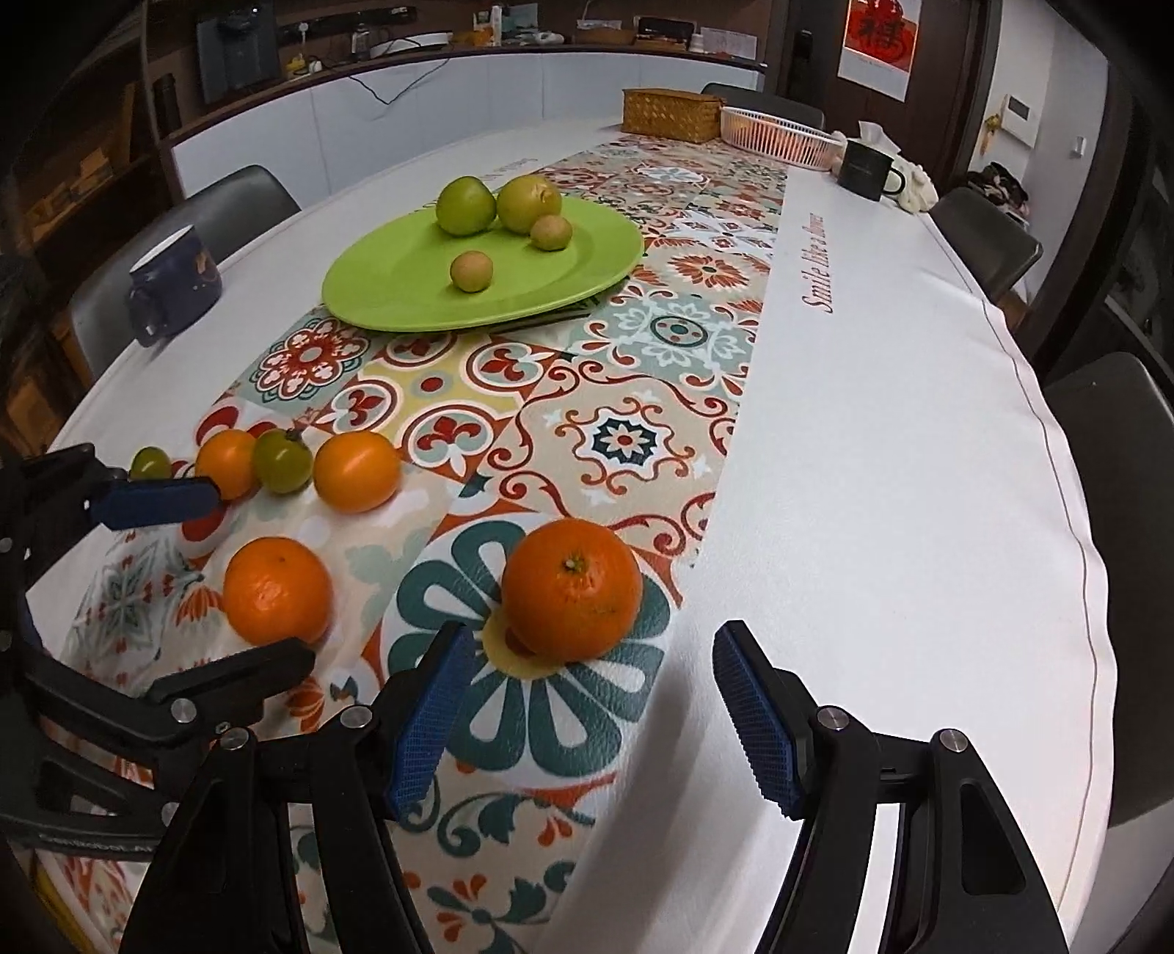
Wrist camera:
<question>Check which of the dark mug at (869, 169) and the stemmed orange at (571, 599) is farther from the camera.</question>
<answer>The dark mug</answer>
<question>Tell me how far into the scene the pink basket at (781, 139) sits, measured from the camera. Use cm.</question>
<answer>54.9 cm</answer>
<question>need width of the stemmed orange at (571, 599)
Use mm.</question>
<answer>39 mm</answer>
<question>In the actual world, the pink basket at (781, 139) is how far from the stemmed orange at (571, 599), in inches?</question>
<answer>34.0 in</answer>
